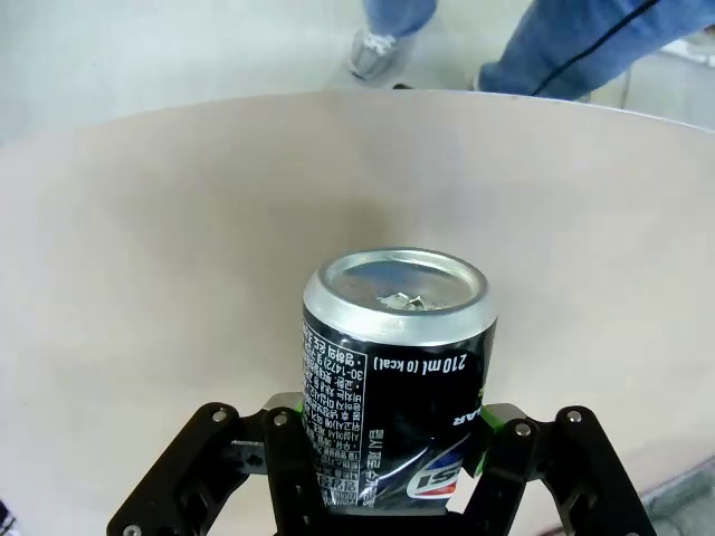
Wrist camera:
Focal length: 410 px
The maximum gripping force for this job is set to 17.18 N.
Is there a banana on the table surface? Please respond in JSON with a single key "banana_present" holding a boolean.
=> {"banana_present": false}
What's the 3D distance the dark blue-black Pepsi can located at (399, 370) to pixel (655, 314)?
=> 183 mm
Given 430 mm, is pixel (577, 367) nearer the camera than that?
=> Yes
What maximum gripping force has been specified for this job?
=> 17.18 N
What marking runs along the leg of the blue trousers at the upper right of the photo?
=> A dark line
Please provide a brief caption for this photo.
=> Black gripper holding a drink can
